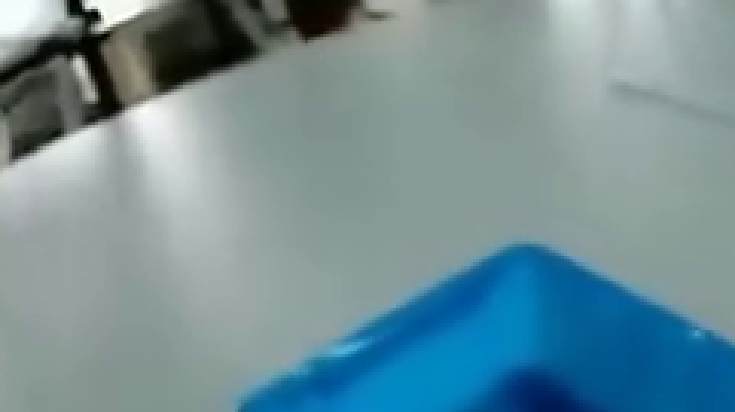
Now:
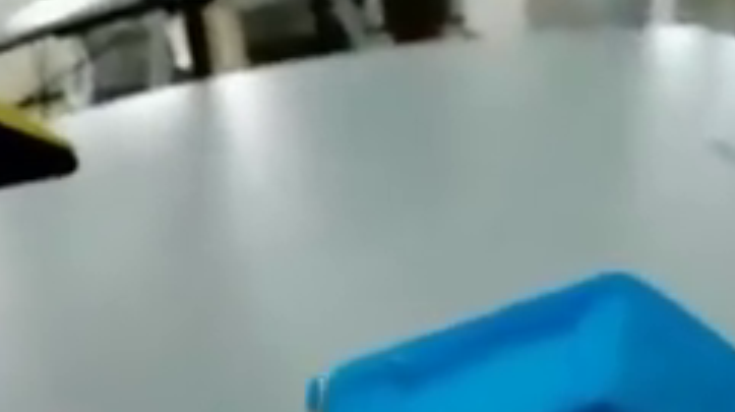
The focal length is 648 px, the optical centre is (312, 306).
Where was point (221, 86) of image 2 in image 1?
[132, 117]
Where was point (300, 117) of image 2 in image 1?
[213, 134]
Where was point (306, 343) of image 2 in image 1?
[246, 355]
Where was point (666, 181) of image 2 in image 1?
[573, 133]
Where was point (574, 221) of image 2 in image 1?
[486, 191]
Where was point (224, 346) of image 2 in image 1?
[167, 380]
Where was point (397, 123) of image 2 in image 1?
[304, 125]
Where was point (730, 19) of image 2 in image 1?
out of view
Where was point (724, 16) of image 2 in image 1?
out of view
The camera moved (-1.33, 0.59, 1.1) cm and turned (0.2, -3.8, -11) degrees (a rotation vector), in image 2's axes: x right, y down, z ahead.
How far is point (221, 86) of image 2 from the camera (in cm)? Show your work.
Match in image 1: (132, 117)
Lens distortion: too large to triangulate
Depth ≈ 69.6 cm
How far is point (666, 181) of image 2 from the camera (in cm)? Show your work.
Match in image 1: (573, 133)
Lens distortion: too large to triangulate
Depth ≈ 39.5 cm
